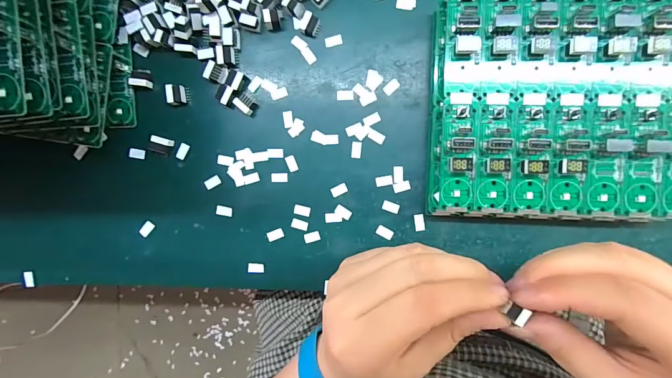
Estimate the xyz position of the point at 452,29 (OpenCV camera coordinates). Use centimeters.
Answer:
(7.0, -9.6, 21.7)

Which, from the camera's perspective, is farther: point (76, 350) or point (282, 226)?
point (76, 350)

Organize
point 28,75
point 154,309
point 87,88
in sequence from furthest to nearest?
point 154,309
point 87,88
point 28,75

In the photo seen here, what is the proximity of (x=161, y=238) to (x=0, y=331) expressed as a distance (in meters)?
1.26

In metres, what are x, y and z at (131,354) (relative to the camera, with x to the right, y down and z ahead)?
(-0.586, 0.477, 1.047)

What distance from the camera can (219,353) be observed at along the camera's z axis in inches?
40.31

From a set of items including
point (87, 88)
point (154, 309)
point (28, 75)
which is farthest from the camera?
point (154, 309)

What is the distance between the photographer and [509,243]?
24.7 cm

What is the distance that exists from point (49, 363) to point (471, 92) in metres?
1.37

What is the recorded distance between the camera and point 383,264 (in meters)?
0.17

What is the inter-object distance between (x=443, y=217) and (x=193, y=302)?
0.96m

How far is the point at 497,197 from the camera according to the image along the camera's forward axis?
8.64 inches

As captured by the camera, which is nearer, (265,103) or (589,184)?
(589,184)

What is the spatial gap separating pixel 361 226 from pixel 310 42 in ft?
0.44

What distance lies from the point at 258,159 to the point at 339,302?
0.13m

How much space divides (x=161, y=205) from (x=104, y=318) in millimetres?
1020

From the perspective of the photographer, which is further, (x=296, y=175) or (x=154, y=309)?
(x=154, y=309)

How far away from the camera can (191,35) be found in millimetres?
254

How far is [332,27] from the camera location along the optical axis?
0.25 meters

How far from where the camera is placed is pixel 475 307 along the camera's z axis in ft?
0.48

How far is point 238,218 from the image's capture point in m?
0.27

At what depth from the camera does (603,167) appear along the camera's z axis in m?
0.21

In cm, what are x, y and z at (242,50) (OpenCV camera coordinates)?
(-6.6, -9.8, 26.0)
